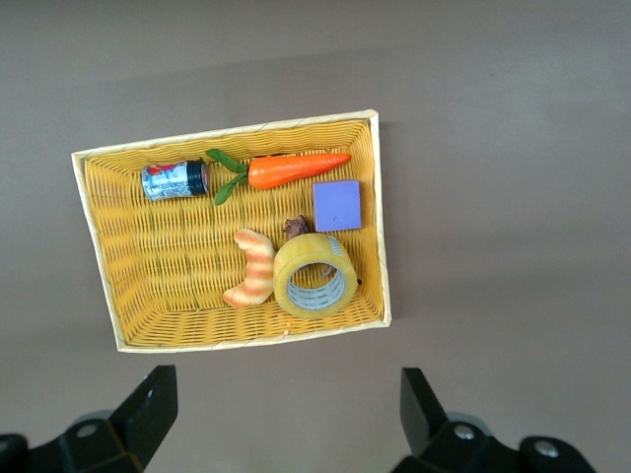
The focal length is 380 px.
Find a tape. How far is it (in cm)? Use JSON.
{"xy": [293, 269], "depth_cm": 49.0}
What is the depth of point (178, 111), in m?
0.53
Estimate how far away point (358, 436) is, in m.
0.62
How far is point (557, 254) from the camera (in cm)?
57.1
